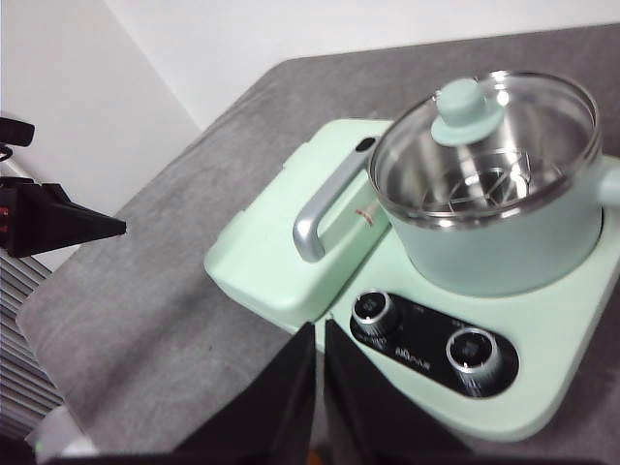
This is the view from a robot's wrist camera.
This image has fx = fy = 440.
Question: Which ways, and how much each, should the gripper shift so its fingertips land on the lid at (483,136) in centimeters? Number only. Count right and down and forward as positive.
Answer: 10.8, -2.6, 18.6

